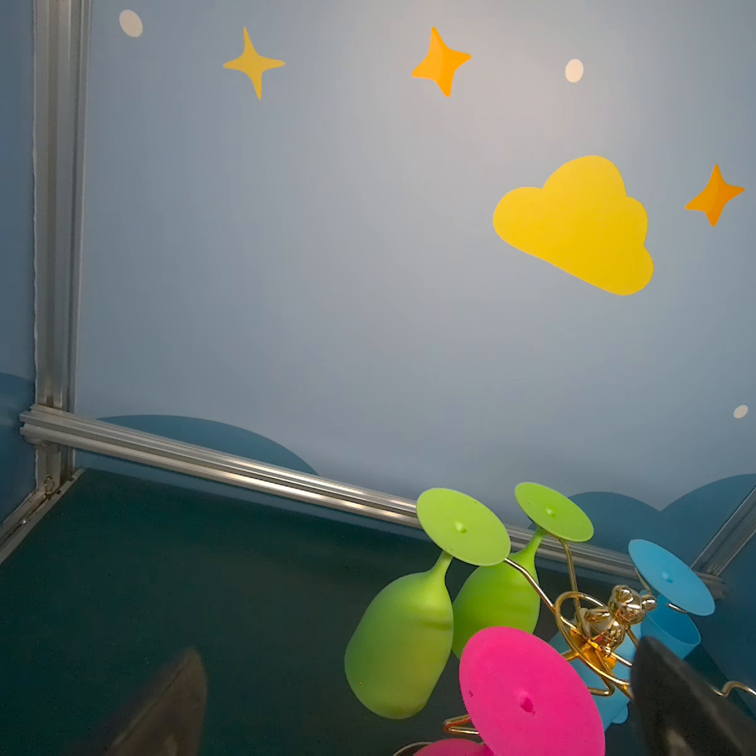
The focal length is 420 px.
| measured fingertip distance to the disc seen at [463, 526] | 22.7 cm |
